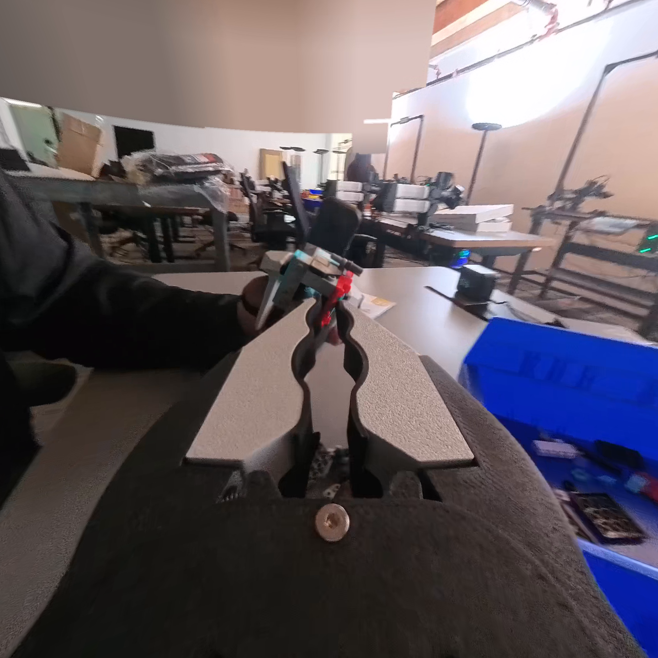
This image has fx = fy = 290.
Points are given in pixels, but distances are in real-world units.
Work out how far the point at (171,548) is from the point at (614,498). Approximately 1.0 feet.
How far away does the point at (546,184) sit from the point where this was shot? 11.3 feet, roughly.
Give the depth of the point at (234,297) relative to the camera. The point at (234,297) sits about 1.1 feet away.
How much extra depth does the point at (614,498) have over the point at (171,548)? Depth difference is 0.6 feet.
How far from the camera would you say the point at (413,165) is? Its depth is about 14.6 feet.
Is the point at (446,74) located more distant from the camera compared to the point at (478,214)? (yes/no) yes
